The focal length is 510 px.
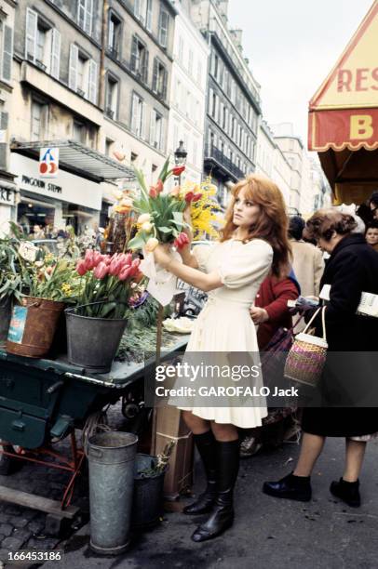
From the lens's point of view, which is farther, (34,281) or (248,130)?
(248,130)

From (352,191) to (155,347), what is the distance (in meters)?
5.16

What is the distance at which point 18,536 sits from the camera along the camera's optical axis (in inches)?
109

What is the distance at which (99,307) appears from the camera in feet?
8.72

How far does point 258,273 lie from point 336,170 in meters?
4.97

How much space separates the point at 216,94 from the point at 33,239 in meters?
36.7

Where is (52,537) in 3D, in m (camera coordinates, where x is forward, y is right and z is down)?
(2.79, -0.74, 1.38)

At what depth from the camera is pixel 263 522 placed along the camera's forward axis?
3049 mm

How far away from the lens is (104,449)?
258 centimetres

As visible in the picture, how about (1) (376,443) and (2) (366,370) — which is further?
(1) (376,443)

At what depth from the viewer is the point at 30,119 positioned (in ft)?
54.6

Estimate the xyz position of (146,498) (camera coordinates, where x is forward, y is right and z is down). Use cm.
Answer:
(282, -23, 118)

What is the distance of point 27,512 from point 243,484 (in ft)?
4.75

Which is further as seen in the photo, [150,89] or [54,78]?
[150,89]

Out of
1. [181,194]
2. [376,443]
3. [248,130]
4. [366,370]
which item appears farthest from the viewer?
[248,130]

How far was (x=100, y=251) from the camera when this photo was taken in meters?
3.38

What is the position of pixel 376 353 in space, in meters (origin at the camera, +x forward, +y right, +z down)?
(3.03, 1.11, 0.41)

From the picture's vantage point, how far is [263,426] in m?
4.17

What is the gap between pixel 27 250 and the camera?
2.86 meters

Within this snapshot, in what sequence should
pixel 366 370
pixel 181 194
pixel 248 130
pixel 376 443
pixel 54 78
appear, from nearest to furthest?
pixel 181 194
pixel 366 370
pixel 376 443
pixel 54 78
pixel 248 130

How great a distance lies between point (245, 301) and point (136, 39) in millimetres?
23858

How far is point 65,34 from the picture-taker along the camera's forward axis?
18.2 meters

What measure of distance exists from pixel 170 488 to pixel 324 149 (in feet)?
9.34
